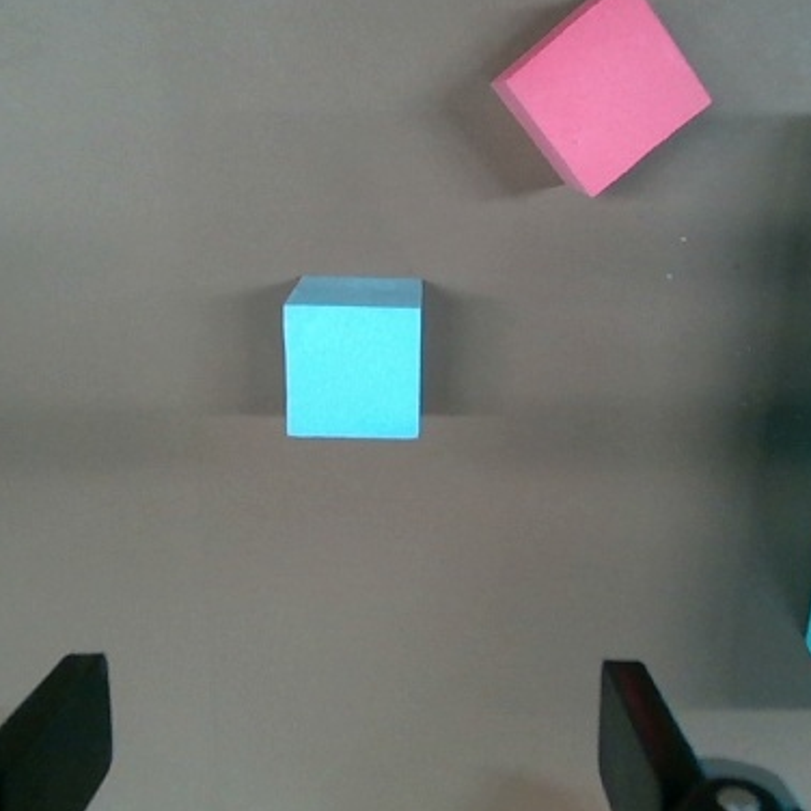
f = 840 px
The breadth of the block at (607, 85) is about 65mm.
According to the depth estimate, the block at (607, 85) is 330mm from the camera.
